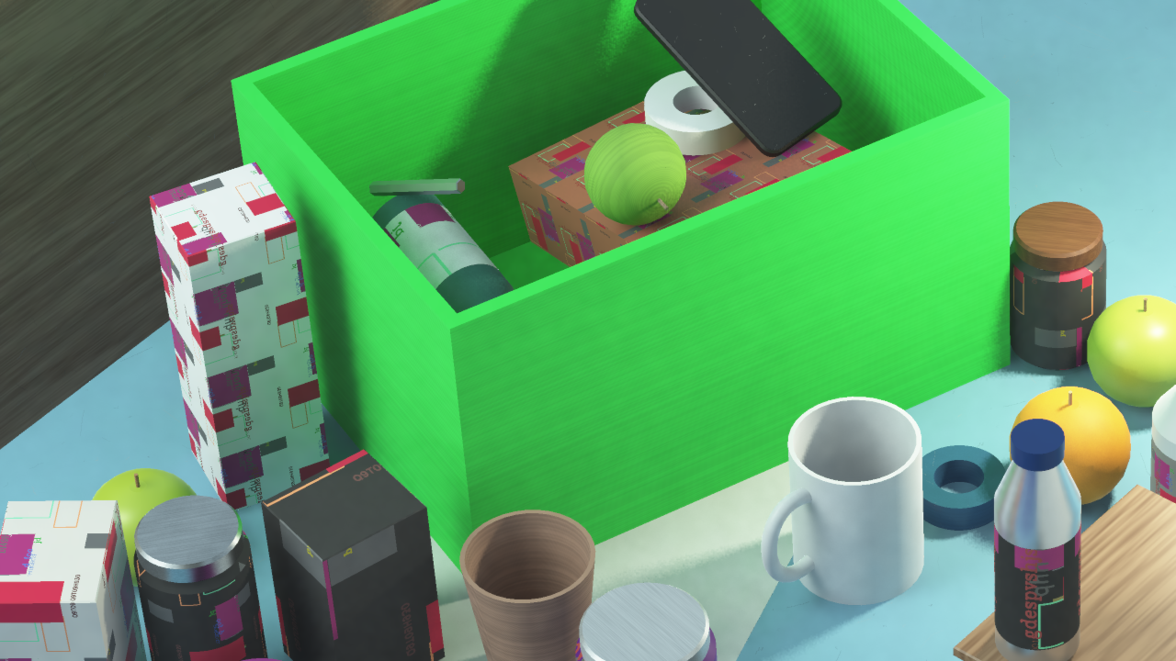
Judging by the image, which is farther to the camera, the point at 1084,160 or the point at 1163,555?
the point at 1084,160

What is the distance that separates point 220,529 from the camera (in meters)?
2.563

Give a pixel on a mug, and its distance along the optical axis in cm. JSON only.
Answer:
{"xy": [852, 502], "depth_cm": 263.2}

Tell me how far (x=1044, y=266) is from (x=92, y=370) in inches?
31.07

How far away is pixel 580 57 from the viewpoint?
290.9 centimetres

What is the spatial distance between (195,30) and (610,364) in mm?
623

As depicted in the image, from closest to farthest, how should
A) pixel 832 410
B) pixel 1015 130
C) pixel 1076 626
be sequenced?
pixel 1076 626
pixel 832 410
pixel 1015 130

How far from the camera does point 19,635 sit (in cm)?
253.6

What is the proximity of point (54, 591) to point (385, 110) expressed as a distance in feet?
1.559

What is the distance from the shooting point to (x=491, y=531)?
103.27 inches

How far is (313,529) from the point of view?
2.584 m

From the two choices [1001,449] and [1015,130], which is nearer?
[1001,449]

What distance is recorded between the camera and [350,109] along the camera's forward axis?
2832mm

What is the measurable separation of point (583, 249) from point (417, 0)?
58.2 cm

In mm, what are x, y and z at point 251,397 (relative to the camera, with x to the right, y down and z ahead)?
(-214, 42, 2740)

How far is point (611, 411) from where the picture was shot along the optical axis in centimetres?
268.5

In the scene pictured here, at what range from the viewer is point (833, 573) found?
267.4cm

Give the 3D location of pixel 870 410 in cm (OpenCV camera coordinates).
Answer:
(17.6, 5.0, 268.6)
